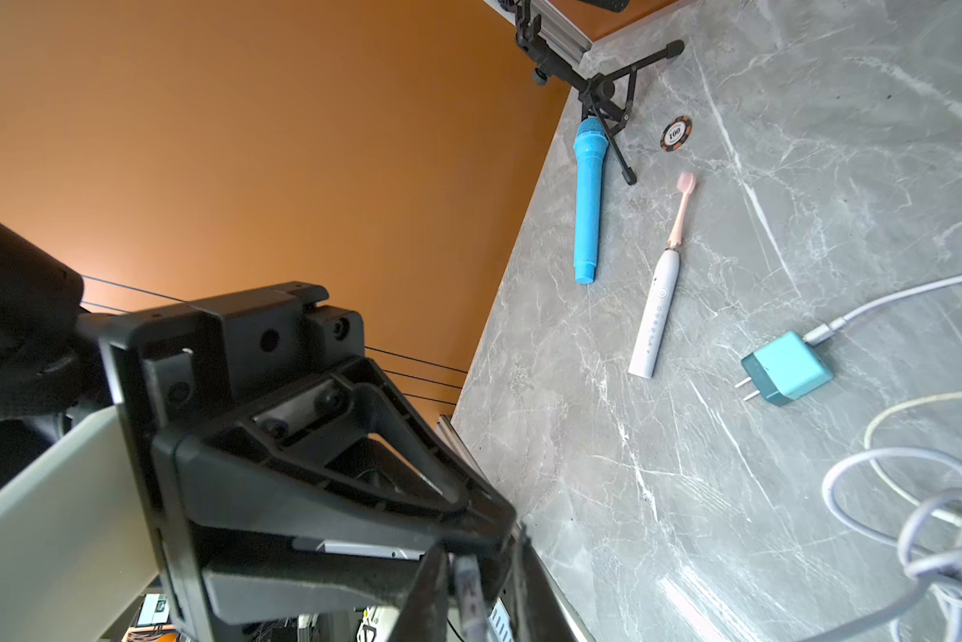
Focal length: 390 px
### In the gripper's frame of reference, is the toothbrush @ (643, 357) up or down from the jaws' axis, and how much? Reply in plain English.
You'd move 11.8 centimeters down.

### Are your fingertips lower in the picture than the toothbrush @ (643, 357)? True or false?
True.

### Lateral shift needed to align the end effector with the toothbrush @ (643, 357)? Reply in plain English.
Something like 17.5 centimeters right.

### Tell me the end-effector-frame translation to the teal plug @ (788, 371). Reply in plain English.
The gripper should go 23.8 centimeters right, 6.9 centimeters down and 20.6 centimeters forward.

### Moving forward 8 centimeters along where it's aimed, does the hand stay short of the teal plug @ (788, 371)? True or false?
true

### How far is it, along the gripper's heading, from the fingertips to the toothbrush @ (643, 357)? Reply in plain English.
31.9 centimeters along the approach axis.

